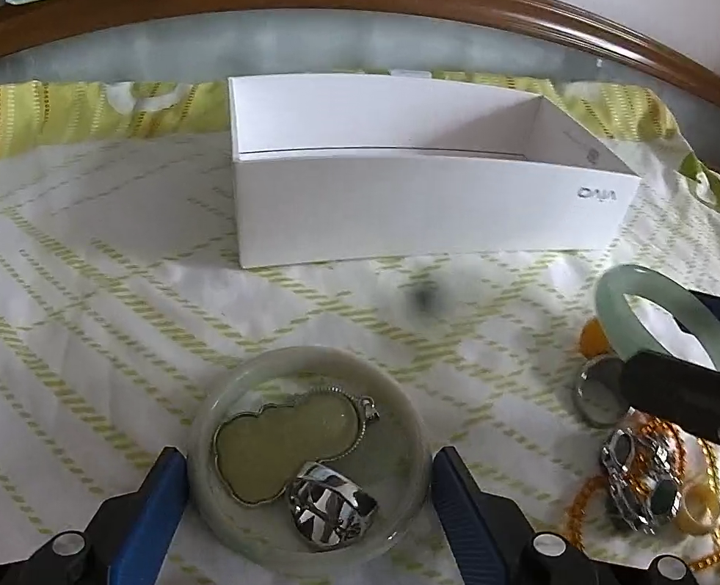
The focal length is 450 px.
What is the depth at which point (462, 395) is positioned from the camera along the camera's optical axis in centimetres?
14.4

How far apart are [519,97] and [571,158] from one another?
0.162 ft

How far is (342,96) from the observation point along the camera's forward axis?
22.2cm

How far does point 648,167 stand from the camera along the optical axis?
1.056 feet

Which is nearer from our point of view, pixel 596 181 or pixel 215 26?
pixel 596 181

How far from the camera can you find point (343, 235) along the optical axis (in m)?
0.171

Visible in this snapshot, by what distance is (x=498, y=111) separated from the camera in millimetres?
249

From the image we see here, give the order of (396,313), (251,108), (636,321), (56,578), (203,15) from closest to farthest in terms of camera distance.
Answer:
(56,578) < (636,321) < (396,313) < (251,108) < (203,15)

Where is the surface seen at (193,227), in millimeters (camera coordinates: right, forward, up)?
(-72, 186, 29)

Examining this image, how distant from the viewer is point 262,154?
230 millimetres

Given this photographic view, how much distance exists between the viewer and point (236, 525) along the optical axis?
10.1 centimetres

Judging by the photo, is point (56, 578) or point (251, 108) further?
point (251, 108)

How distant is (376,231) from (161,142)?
0.151 m

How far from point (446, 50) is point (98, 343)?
0.356 meters

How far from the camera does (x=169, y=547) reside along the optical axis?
9.7 cm

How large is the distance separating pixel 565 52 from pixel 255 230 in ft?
1.305

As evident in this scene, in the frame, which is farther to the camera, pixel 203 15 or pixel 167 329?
pixel 203 15

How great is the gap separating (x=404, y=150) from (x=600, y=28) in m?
0.271

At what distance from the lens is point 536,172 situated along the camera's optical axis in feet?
0.557

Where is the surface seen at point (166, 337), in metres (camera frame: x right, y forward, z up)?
(-0.066, 0.144, -0.015)

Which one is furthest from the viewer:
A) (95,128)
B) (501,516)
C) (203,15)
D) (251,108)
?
(203,15)

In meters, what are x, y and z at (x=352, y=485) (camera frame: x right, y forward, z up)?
(-0.001, 0.111, -0.051)

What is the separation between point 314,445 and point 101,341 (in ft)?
0.274
